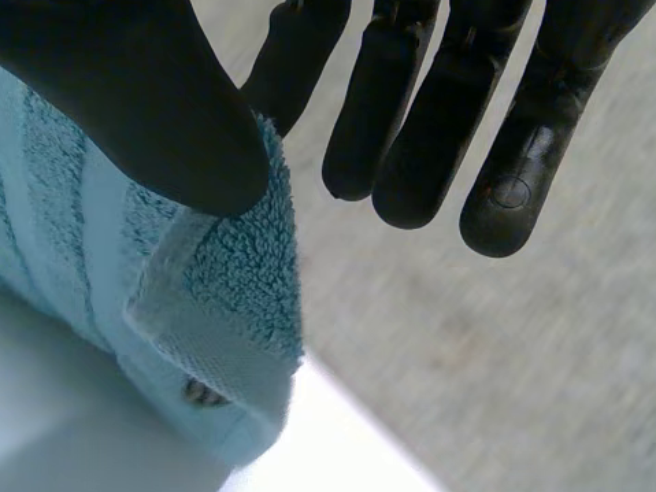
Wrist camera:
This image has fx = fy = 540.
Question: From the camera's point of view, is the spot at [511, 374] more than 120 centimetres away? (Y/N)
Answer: N

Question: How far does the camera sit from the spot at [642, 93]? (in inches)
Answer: 22.6 inches

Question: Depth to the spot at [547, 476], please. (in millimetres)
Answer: 627 millimetres

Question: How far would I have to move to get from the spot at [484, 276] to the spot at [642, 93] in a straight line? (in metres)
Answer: 0.259 metres

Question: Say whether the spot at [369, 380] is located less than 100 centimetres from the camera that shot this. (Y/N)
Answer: Y

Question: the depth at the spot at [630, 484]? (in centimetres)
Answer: 60.9 centimetres

